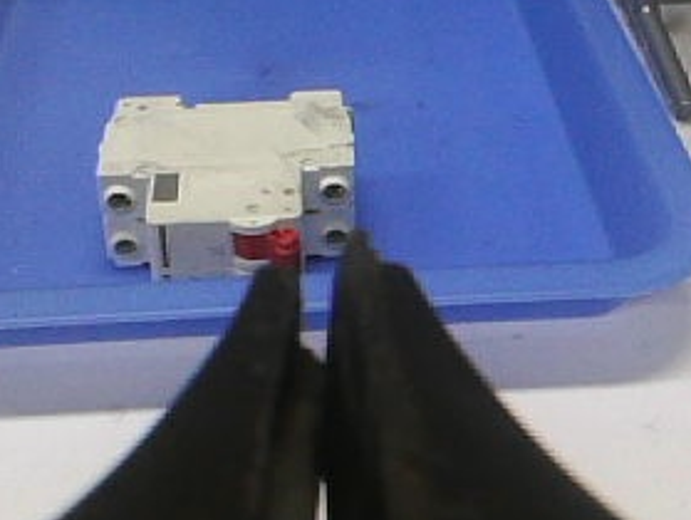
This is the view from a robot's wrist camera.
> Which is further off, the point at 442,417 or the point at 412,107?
the point at 412,107
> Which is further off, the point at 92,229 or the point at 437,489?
the point at 92,229
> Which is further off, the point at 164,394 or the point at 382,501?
the point at 164,394
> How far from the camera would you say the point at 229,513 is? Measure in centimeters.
7.5 cm
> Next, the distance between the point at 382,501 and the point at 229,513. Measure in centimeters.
1.1 cm
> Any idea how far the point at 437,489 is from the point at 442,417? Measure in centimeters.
1.0 cm
